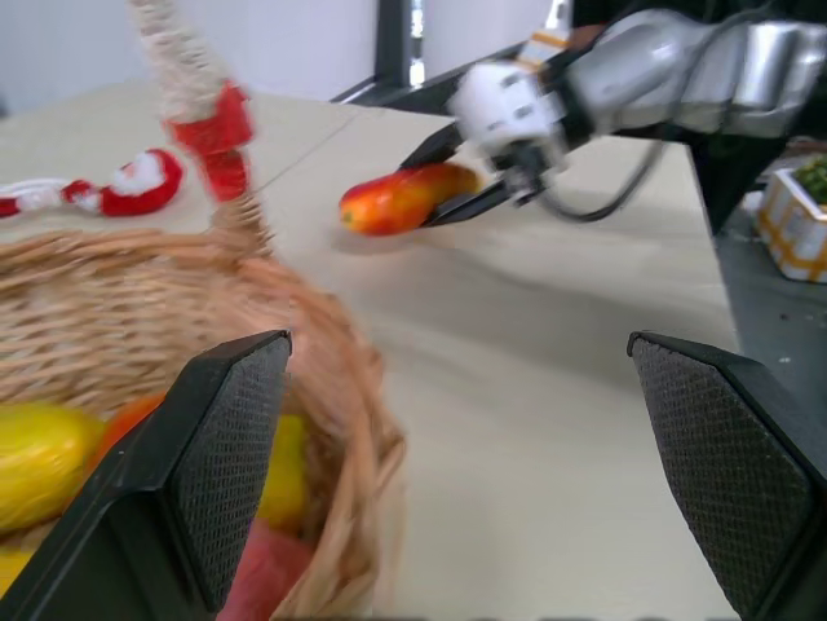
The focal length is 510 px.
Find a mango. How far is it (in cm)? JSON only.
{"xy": [402, 199], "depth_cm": 35.4}
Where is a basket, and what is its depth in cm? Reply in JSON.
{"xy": [157, 298], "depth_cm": 21.1}
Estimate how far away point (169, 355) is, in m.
0.229
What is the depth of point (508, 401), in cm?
26.5
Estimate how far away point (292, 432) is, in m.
0.211
